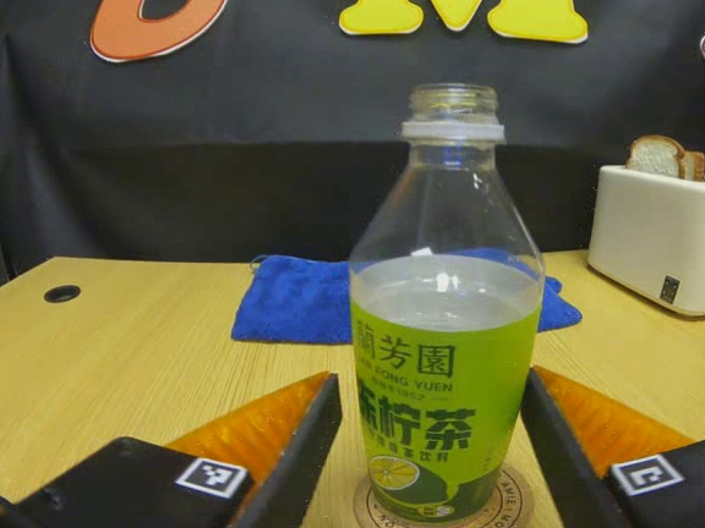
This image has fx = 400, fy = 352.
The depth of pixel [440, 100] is 9.8 centimetres.
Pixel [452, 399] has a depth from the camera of 10.5 centimetres.
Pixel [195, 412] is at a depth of 23.3 centimetres.
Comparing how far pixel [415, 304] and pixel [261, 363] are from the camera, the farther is pixel [261, 363].
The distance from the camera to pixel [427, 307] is 10.0 centimetres.
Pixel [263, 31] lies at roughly 39.9 centimetres from the camera.
